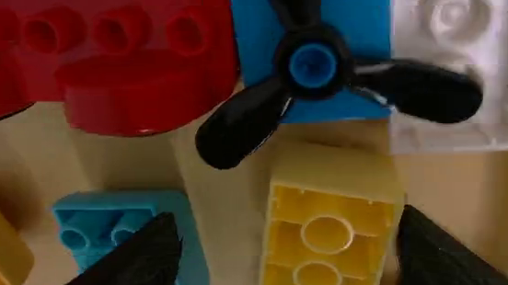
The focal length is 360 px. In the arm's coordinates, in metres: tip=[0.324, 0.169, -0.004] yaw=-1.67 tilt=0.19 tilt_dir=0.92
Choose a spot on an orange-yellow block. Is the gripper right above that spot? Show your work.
Orange-yellow block: pixel (7, 259)
Spot straight below the gripper: (286, 227)
Offset right in the image ≈ -0.087 m
Offset up in the image ≈ -0.021 m
Image right, in the arm's axes = (cos(yaw), sin(yaw)) = (cos(-1.67), sin(-1.67)) = (-0.099, -0.995)
Image up, in the arm's axes = (-sin(yaw), cos(yaw)) = (0.995, -0.099)
Move = offset right · image right + offset up · image up = -0.087 · (-0.099, -0.995) + (-0.021) · (0.995, -0.099) = (-0.012, 0.089) m
Goal = tip + move = (0.324, 0.169) + (-0.012, 0.089) = (0.312, 0.258) m
Length of the move = √((-0.012)² + 0.089²) = 0.090 m
Lined up (within 0.02 m)? 0.090 ≥ 0.02, so no
